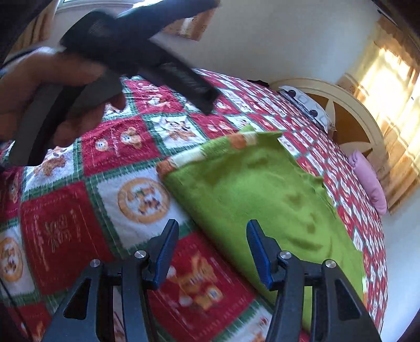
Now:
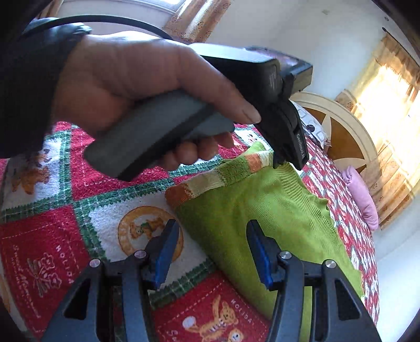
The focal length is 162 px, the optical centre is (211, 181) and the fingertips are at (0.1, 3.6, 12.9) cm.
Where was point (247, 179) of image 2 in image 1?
[230, 155]
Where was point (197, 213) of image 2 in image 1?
[182, 182]
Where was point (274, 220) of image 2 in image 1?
[261, 194]
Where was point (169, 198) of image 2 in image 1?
[159, 171]
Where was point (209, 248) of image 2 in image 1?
[193, 212]
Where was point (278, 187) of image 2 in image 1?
[266, 163]
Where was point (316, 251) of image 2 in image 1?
[306, 225]
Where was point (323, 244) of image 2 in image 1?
[317, 218]
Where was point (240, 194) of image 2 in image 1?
[222, 168]
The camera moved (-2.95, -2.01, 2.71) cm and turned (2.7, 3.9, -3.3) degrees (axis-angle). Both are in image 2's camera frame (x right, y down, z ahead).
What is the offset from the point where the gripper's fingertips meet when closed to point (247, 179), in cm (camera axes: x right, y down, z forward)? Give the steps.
Match in image 1: (230, 155)
Lens distortion: small
Corrected for the turn = (230, 155) rotated by (-2.7, -3.9, 3.3) degrees = (220, 164)
Shift in x = 220 - 247 = -27 px
Pixels from centre = 220 - 211 = 9 px
Depth = (focal length × move right - pixels from centre × move ahead) / shift = (162 × (-2.95) - 9 × 2.71) / (-27) = (-477.9 - 24.39) / (-27) = -502.29 / (-27) = 18.6 cm
Right of the camera = (x - centre x) × depth / focal length = (247 - 211) × 18.6 / 162 = 4.1 cm
Down from the camera = (y - centre y) × depth / focal length = (179 - 181) × 18.6 / 162 = -0.2 cm
From the fingertips = (right, down, depth) - fingertips = (4.1, -0.2, 18.6) - (0.1, 3.6, 12.9) = (4.0, -3.8, 5.7) cm
Between the fingers? no
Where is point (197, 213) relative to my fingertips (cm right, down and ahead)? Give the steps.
Match in image 1: (182, 182)
Lens distortion: small
Corrected for the turn = (182, 182) rotated by (-2.7, -3.9, 3.3) degrees = (170, 188)
Shift in x = 170 - 197 = -27 px
Pixels from centre = 170 - 211 = -41 px
Depth = (focal length × move right - pixels from centre × move ahead) / shift = (162 × (-2.95) - (-41) × 2.71) / (-27) = (-477.9 - (-111.11)) / (-27) = -366.79 / (-27) = 13.6 cm
Right of the camera = (x - centre x) × depth / focal length = (197 - 211) × 13.6 / 162 = -1.2 cm
Down from the camera = (y - centre y) × depth / focal length = (213 - 181) × 13.6 / 162 = 2.7 cm
From the fingertips = (right, down, depth) - fingertips = (-1.2, 2.7, 13.6) - (0.1, 3.6, 12.9) = (-1.3, -0.9, 0.7) cm
Between the fingers? maybe
